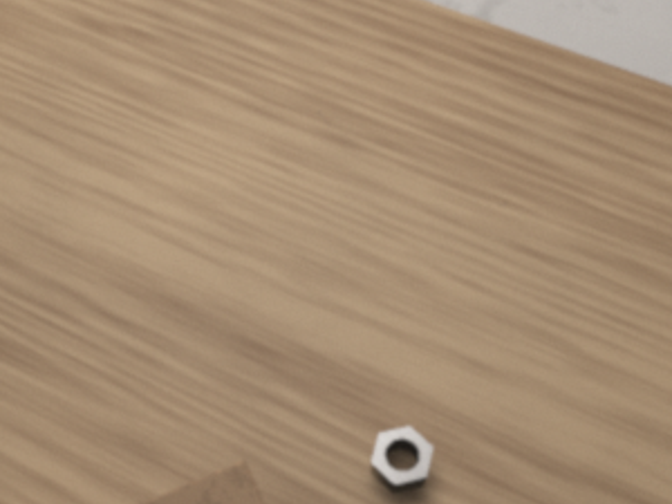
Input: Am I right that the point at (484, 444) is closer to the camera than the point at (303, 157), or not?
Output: yes
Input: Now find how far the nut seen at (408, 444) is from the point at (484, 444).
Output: approx. 0.7 inches
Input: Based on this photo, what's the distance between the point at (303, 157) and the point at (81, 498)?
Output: approx. 4.5 inches
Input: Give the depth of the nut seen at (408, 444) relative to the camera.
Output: approx. 9.1 inches
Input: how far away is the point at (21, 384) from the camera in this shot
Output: approx. 9.6 inches
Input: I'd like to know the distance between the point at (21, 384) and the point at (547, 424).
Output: approx. 5.1 inches
